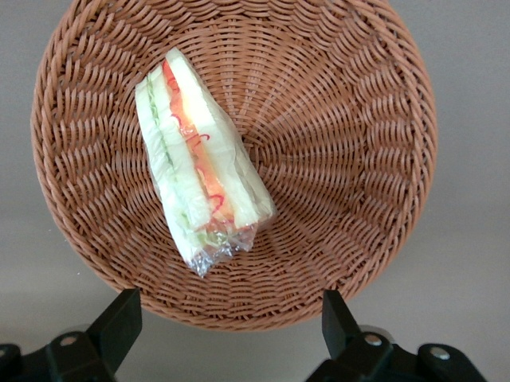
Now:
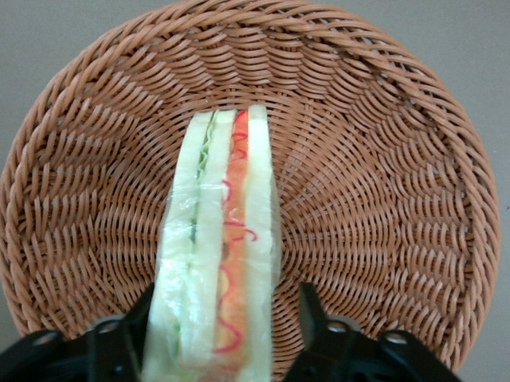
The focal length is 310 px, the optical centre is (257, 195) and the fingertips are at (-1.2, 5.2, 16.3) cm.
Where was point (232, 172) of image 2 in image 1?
[173, 105]
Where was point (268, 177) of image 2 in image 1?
[200, 93]
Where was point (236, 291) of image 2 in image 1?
[209, 173]
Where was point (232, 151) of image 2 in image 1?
[171, 93]
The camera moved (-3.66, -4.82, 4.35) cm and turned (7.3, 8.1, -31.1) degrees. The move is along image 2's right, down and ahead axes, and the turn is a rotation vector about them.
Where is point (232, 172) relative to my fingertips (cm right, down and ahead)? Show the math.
Match in image 1: (173, 105)
Lens distortion: small
Without the rotation = (173, 105) rotated by (-7.3, -8.1, 31.1) degrees = (179, 101)
Parallax in y = 101 - 172 = -71 px
Pixels from centre = 101 - 195 = -94 px
Depth = (focal length * move down - pixels from centre * move ahead) / parallax = (310 * (-4.82) - (-94) * 4.35) / (-71) = (-1494.2 - (-408.9)) / (-71) = -1085.3 / (-71) = 15.3 cm
Right of the camera = (x - centre x) * depth / focal length = (232 - 257) * 15.3 / 310 = -1.2 cm
Down from the camera = (y - centre y) * depth / focal length = (172 - 195) * 15.3 / 310 = -1.1 cm
From the fingertips = (right, down, depth) - fingertips = (-1.2, -1.1, 15.3) - (-1.2, 5.2, 16.3) = (0.0, -6.3, -1.0) cm
Between the fingers? no
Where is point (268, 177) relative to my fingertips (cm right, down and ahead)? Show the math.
Match in image 1: (200, 93)
Lens distortion: small
Without the rotation = (200, 93) rotated by (-7.3, -8.1, 31.1) degrees = (209, 106)
Parallax in y = 106 - 177 = -71 px
Pixels from centre = 106 - 195 = -89 px
Depth = (focal length * move down - pixels from centre * move ahead) / parallax = (310 * (-4.82) - (-89) * 4.35) / (-71) = (-1494.2 - (-387.15)) / (-71) = -1107.05 / (-71) = 15.6 cm
Right of the camera = (x - centre x) * depth / focal length = (268 - 257) * 15.6 / 310 = 0.6 cm
Down from the camera = (y - centre y) * depth / focal length = (177 - 195) * 15.6 / 310 = -0.9 cm
From the fingertips = (right, down, depth) - fingertips = (0.6, -0.9, 15.6) - (-1.2, 5.2, 16.3) = (1.8, -6.1, -0.7) cm
Between the fingers? no
